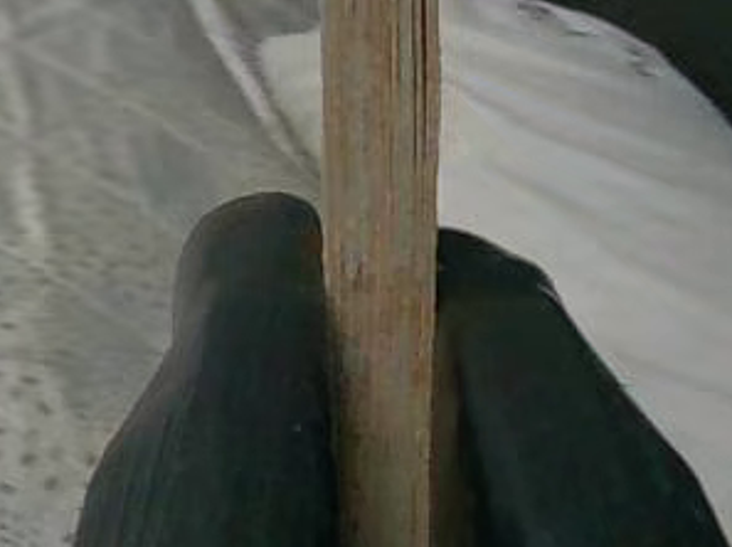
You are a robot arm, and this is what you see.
deeper of the surface at (203, 30) and the surface at (25, 168):
surface at (203, 30)
which nearer the surface at (575, 220) or the surface at (407, 370):
surface at (407, 370)
the surface at (296, 370) depth (centimeters):
6.8
the surface at (336, 23) distance to camera (centimeters):
7.8
dist the surface at (407, 370) to the surface at (336, 23) (centimeters):
2.8
the surface at (385, 222) camera range (centimeters):
7.6
d(the surface at (296, 370), the surface at (575, 220)) (centimeters):
49.3
